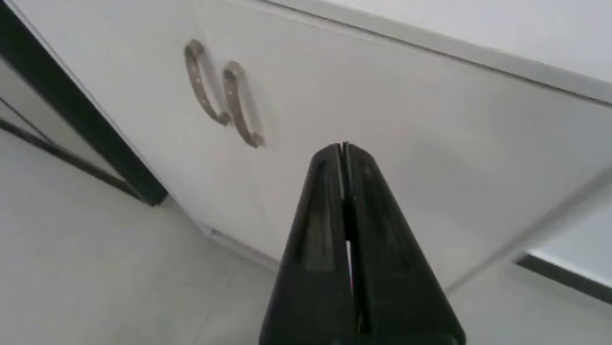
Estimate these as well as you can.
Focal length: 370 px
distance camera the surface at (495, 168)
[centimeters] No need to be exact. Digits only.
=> 31
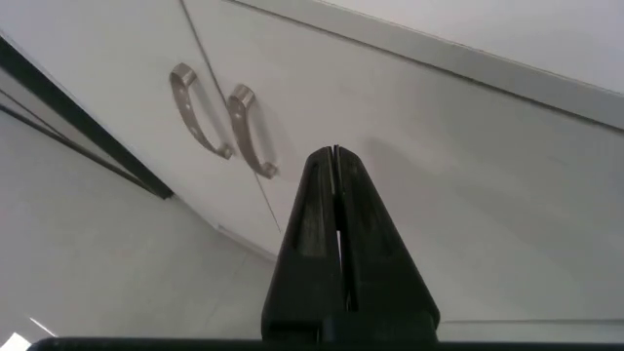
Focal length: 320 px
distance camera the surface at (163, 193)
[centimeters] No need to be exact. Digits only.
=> 95
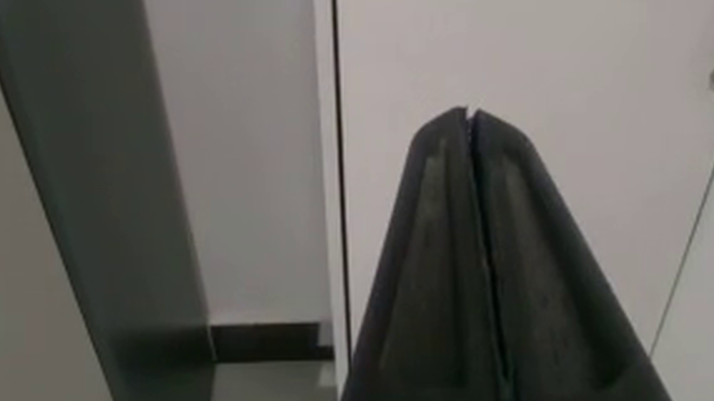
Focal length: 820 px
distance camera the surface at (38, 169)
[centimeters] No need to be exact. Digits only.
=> 52
